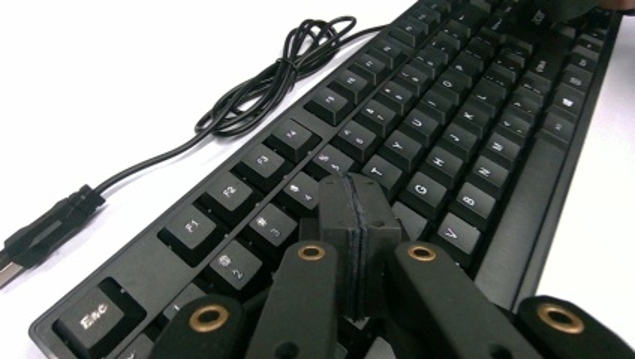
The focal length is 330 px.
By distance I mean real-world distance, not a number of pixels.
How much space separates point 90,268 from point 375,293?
0.11 meters

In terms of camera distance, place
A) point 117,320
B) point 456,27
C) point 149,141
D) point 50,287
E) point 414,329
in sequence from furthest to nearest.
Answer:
1. point 456,27
2. point 149,141
3. point 50,287
4. point 117,320
5. point 414,329

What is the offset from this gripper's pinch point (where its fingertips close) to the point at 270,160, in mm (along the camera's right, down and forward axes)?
(-29, -15, 21)

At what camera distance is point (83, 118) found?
16.6 cm

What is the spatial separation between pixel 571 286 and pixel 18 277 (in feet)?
0.72

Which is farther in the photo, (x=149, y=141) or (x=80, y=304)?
(x=149, y=141)

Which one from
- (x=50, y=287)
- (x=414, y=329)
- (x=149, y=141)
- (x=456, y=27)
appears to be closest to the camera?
(x=414, y=329)

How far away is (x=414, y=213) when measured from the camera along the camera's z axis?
12.9cm

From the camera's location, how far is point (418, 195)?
134mm

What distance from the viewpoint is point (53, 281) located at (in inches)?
4.75

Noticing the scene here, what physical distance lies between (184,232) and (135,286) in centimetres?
2.2

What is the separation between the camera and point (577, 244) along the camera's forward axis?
150 mm

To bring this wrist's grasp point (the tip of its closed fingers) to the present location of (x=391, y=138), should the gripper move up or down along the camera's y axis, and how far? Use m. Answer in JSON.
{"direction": "up", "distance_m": 0.026}

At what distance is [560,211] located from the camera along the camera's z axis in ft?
0.47

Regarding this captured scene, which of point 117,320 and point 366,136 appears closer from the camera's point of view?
point 117,320

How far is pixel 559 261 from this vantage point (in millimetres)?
144

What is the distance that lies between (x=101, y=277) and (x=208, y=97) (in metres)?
0.11

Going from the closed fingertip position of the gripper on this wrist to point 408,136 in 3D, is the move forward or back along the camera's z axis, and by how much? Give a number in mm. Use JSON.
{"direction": "forward", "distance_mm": 37}

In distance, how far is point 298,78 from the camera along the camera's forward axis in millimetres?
196

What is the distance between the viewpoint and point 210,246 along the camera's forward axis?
11.5 cm

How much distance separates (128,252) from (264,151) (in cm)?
6.2

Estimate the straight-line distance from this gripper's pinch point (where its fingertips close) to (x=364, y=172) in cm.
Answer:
2.7

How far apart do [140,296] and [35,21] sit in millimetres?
213

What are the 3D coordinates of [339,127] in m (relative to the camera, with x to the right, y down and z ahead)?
(0.010, -0.024, 0.153)

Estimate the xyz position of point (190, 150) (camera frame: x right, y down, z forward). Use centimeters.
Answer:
(-6.2, -1.4, 16.0)

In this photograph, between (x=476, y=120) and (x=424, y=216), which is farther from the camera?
(x=476, y=120)

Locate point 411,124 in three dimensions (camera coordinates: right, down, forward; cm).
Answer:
(4.5, -2.6, 15.5)
